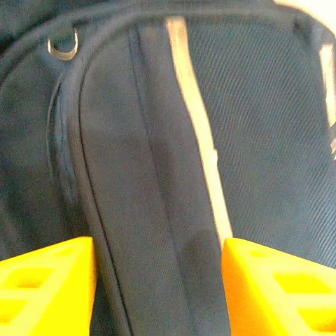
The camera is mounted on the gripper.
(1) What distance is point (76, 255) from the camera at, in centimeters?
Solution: approx. 7.5 centimeters
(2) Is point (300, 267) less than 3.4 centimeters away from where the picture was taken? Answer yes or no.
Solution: no
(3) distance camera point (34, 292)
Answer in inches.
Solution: approx. 2.3 inches
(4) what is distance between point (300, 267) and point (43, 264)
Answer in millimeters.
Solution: approx. 67 millimeters
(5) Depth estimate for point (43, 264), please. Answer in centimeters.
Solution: approx. 7.0 centimeters
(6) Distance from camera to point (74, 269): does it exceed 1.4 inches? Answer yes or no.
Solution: yes
